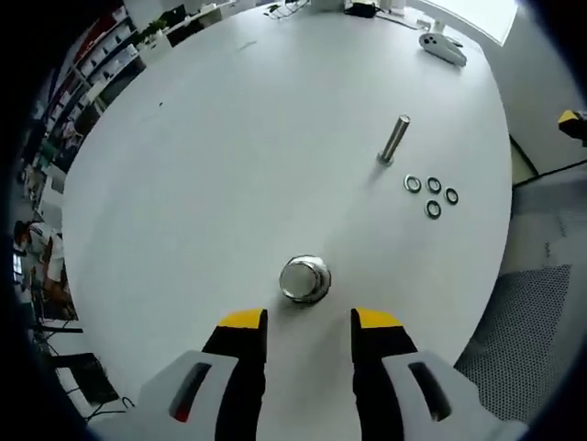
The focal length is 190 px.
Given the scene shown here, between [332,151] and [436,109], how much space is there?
190 millimetres

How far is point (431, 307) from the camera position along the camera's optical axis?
137 mm

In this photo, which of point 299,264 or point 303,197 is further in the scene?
point 303,197

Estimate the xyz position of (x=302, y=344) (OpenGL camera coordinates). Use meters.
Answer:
(-0.003, -0.100, -0.139)

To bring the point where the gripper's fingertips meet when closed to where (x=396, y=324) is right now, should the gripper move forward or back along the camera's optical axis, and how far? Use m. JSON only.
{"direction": "back", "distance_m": 0.040}

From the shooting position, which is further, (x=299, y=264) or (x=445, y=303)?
(x=445, y=303)

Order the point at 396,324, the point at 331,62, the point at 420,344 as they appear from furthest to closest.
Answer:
the point at 331,62 > the point at 420,344 > the point at 396,324

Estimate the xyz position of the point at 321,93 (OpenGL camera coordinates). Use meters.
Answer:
(0.021, 0.171, -0.212)

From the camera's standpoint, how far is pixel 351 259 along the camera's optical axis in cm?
15.6

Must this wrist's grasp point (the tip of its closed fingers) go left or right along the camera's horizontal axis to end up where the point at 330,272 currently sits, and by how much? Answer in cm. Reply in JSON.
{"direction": "right", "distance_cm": 2.3}

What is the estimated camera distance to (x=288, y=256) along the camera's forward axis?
15.9cm

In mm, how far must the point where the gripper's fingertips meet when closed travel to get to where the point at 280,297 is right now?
34

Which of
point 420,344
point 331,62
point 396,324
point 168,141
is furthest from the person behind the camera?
point 331,62

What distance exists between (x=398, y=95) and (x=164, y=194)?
337mm

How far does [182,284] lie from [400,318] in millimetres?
205

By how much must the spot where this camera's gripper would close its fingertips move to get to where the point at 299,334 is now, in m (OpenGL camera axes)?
(-0.002, -0.041, -0.017)

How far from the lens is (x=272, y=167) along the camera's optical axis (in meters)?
0.184

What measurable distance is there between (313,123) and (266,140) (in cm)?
5.5

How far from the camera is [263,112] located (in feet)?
0.683

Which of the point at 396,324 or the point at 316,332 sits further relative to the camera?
the point at 316,332

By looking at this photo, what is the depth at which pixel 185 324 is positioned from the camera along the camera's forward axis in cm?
14.7

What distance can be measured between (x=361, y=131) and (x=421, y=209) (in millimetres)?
104

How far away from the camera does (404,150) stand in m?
0.181

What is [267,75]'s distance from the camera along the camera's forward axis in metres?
0.235

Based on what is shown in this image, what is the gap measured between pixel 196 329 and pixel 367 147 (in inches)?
9.86

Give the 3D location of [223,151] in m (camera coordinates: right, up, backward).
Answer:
(-0.093, 0.083, -0.196)

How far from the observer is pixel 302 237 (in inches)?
6.43
